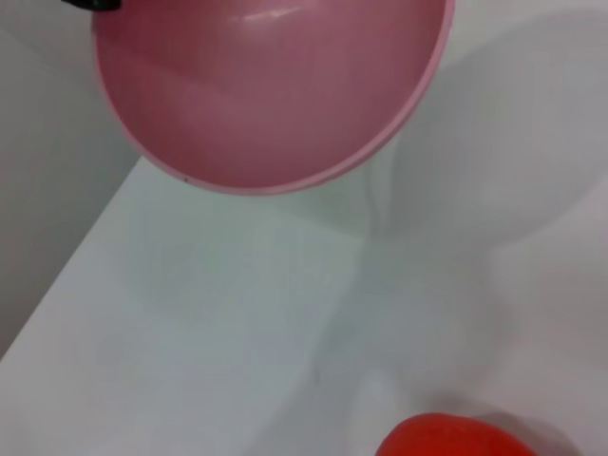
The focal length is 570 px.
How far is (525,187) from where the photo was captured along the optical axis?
29.7 centimetres

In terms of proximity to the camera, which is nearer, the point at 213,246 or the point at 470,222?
the point at 470,222

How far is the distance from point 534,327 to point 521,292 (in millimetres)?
19

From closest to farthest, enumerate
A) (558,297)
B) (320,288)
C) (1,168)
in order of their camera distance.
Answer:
(558,297) → (320,288) → (1,168)

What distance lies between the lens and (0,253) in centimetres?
82.1

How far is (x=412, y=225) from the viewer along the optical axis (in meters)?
0.33

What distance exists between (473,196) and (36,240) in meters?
0.72

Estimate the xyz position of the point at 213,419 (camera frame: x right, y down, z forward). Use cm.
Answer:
(-5.8, 11.4, 34.7)

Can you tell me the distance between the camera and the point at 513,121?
0.33 m

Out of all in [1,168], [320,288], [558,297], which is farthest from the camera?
[1,168]

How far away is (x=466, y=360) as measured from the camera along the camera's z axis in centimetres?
26.8

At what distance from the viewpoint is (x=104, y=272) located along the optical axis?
0.53m

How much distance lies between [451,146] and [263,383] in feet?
0.59

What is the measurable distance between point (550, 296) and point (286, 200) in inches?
8.09

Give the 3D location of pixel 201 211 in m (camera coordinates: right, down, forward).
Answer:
(-0.090, -0.015, 0.478)

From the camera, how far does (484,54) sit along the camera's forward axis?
36.9cm

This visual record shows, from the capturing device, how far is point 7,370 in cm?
54.2

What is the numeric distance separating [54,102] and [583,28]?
0.72 m

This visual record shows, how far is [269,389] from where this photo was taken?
332mm

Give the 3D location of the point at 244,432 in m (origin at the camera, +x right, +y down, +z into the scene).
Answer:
(-0.037, 0.115, 0.326)

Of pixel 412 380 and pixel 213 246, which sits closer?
pixel 412 380

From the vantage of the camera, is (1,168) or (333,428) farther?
(1,168)

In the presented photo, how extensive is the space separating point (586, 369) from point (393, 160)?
0.18 meters
